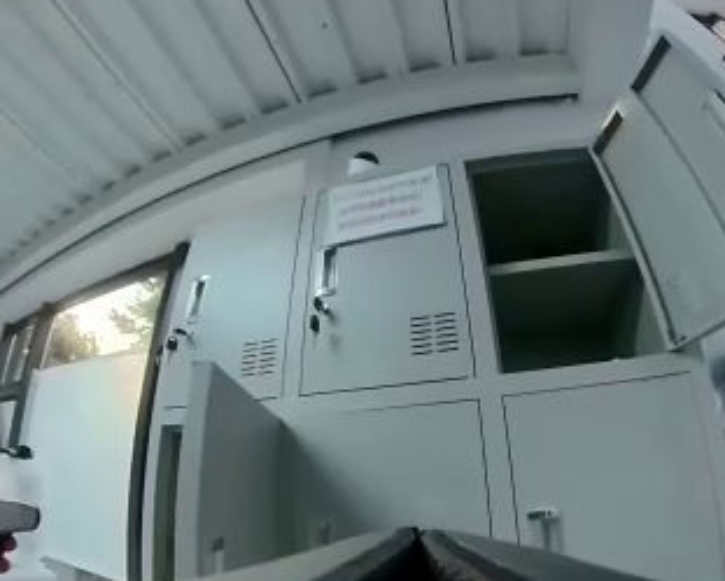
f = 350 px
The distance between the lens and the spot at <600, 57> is 1.089 metres.
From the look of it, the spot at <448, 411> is 0.425 metres from the camera.
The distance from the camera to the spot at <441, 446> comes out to 0.405 metres.
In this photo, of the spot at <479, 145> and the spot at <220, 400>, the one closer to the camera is the spot at <220, 400>.
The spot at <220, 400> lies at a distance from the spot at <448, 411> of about 0.276 metres.
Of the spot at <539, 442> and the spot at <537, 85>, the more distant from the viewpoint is the spot at <537, 85>.
